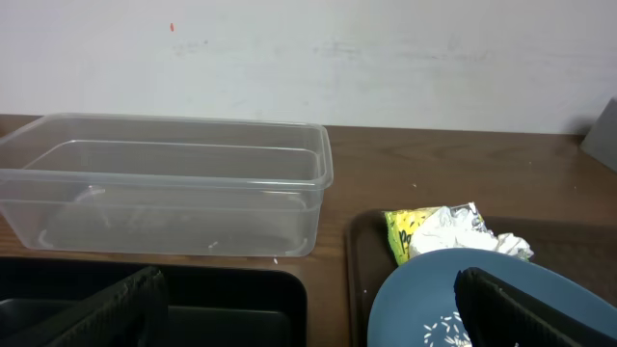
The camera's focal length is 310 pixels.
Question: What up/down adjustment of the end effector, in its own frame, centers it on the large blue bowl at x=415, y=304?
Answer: Move the gripper 5.4 inches down.

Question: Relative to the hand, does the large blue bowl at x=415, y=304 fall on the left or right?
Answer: Right for the large blue bowl at x=415, y=304.

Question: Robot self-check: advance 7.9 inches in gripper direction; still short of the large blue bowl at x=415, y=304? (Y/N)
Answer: N

